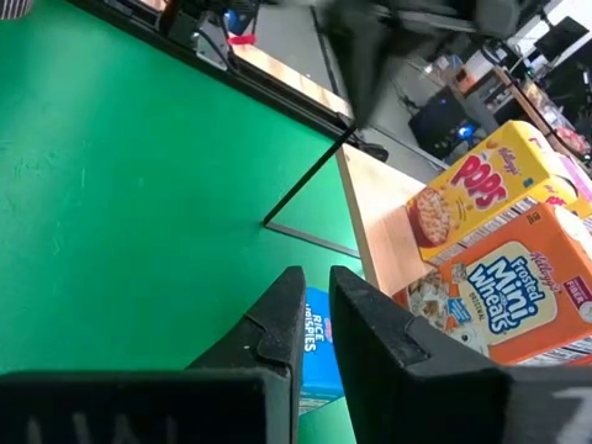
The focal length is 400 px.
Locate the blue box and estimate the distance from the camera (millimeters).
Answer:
(320, 359), 256 millimeters

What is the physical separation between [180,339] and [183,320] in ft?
0.061

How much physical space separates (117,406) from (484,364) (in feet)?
0.169

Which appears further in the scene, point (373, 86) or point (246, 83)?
point (246, 83)

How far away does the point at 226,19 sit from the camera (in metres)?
0.612

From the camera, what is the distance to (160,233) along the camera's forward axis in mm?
391

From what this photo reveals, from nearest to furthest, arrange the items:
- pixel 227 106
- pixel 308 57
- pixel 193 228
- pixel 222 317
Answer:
pixel 222 317 → pixel 193 228 → pixel 227 106 → pixel 308 57

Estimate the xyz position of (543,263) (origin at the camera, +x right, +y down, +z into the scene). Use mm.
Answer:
(133, 22, 218)

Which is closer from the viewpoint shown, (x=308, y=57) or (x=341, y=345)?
(x=341, y=345)

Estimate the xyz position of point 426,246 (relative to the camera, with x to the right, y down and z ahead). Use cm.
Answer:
(11.6, 2.1, 36.2)

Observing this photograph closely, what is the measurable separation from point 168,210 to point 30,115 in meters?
0.158

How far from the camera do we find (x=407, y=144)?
3376mm

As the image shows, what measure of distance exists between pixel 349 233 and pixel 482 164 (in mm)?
268

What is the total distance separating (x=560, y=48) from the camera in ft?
12.394

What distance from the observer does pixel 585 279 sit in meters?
0.200

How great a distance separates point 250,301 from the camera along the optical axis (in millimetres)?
411

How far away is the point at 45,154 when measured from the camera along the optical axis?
36.2 cm

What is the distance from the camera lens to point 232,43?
702 millimetres
